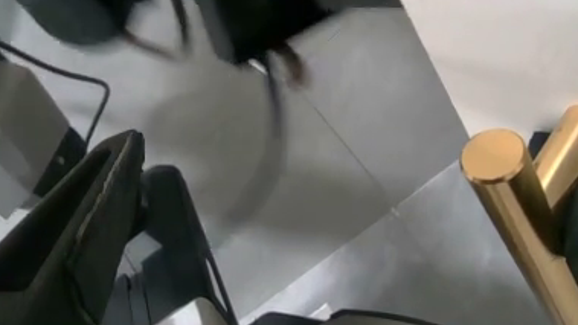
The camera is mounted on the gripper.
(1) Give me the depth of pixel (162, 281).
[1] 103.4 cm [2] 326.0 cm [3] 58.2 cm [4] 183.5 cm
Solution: 3
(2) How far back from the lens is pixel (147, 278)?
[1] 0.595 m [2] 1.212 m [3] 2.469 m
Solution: 1
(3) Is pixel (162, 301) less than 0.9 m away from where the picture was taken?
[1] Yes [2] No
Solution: 1
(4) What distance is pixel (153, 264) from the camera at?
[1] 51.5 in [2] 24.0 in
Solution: 2
